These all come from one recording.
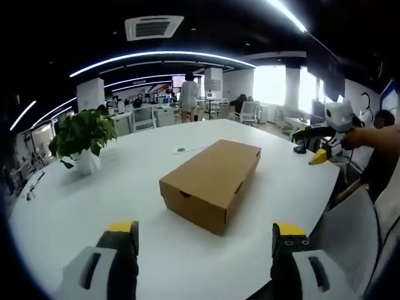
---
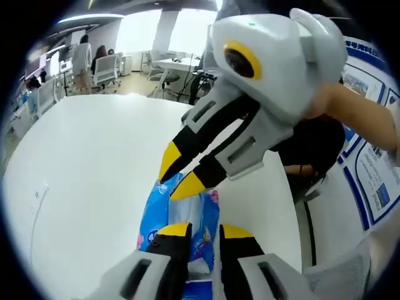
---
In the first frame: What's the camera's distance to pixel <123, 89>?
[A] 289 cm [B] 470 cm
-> [B] 470 cm
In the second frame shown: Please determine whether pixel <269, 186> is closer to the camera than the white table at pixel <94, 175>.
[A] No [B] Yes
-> [A] No
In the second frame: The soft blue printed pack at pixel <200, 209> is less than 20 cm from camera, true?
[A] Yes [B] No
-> [A] Yes
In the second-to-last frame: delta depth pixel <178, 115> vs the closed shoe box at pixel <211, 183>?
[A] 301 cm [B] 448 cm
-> [A] 301 cm
